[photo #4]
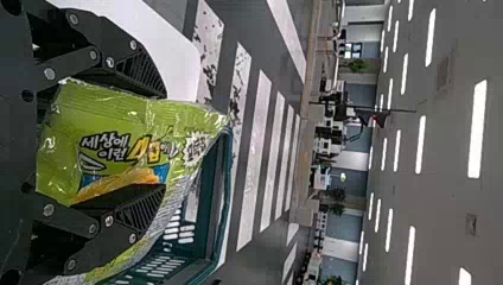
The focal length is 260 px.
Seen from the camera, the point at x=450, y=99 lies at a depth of 4.3 metres.
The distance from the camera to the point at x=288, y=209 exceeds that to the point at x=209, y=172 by 5.9 metres.
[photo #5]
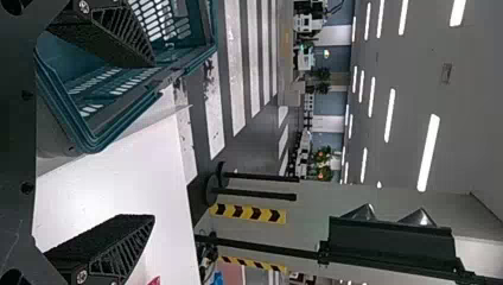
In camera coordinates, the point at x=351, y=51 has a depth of 12.9 metres.
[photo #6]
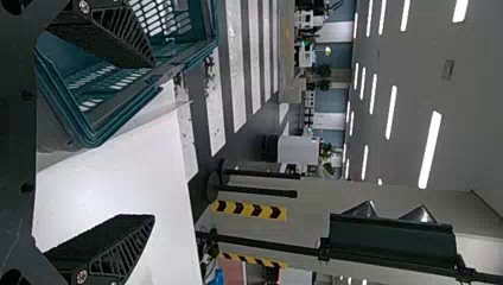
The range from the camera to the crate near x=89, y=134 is 0.2 metres.
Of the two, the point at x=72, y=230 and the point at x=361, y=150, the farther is the point at x=361, y=150.
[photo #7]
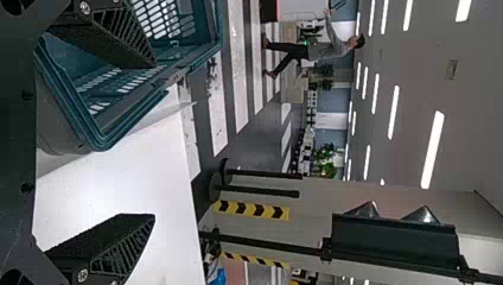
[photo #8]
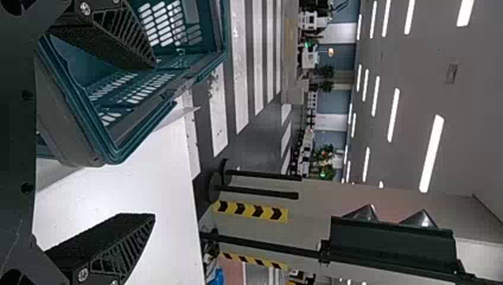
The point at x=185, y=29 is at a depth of 0.4 metres.
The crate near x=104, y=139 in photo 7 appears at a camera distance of 0.2 metres.
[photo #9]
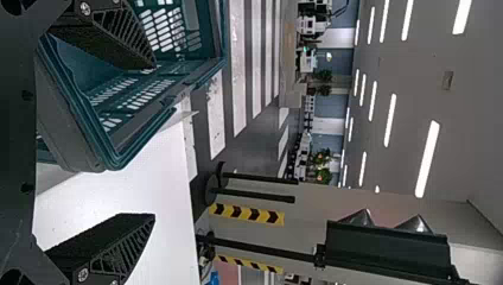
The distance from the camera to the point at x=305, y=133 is 13.4 metres.
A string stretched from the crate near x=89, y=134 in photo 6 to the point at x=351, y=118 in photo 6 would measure 13.2 metres.
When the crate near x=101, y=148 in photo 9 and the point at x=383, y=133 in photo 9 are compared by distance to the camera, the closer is the crate near x=101, y=148 in photo 9.
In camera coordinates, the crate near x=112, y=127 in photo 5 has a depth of 0.2 metres.
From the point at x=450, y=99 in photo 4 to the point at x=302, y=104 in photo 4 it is 2.9 metres.
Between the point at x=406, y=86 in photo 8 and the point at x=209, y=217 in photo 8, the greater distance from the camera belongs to the point at x=406, y=86 in photo 8.
